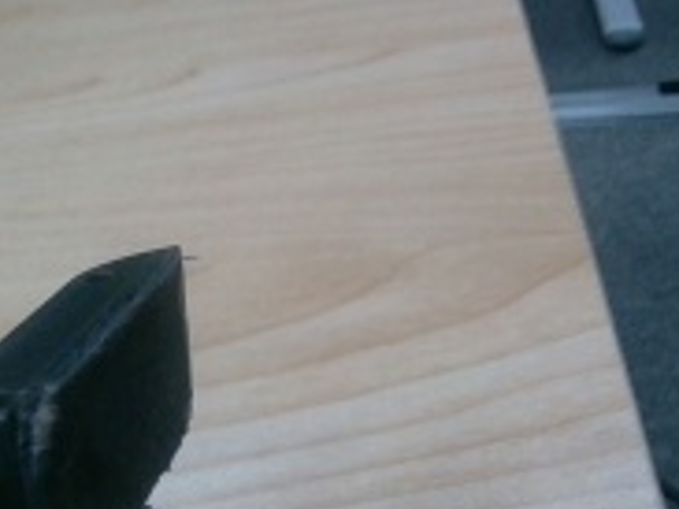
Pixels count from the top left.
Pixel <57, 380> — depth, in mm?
I'd estimate 70 millimetres.
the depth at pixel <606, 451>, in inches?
Close to 5.5 inches.
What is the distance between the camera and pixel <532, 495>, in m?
Approximately 0.137 metres.
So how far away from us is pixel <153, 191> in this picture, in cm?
Around 22.1 centimetres.
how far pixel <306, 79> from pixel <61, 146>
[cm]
Just about 7.5 centimetres.
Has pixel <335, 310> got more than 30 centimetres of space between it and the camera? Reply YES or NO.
NO
